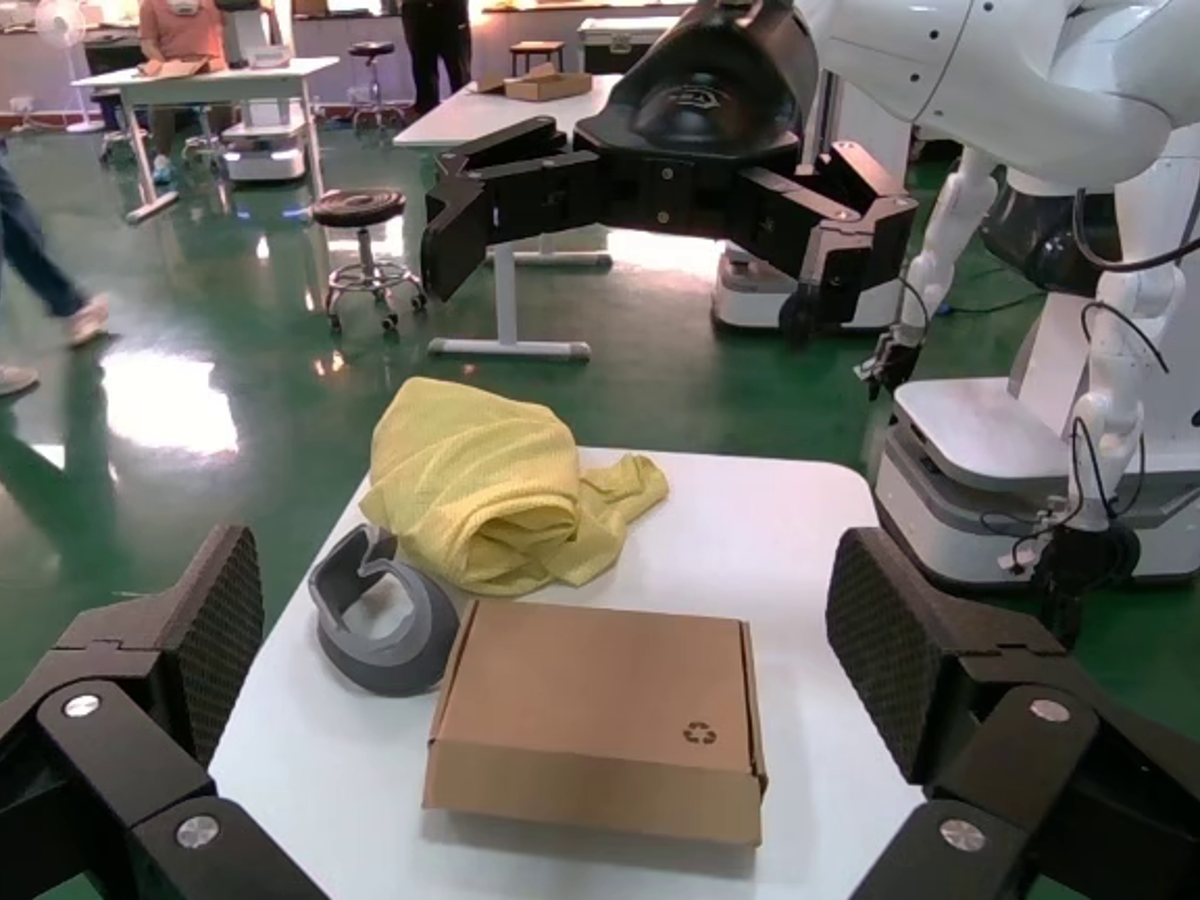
Going straight from the yellow cloth at (494, 488) to the paler tan box at (601, 707) covers 0.321 m.
Comparing the yellow cloth with the paler tan box, the object at greater depth is the yellow cloth.
The width of the paler tan box is 0.232 m.
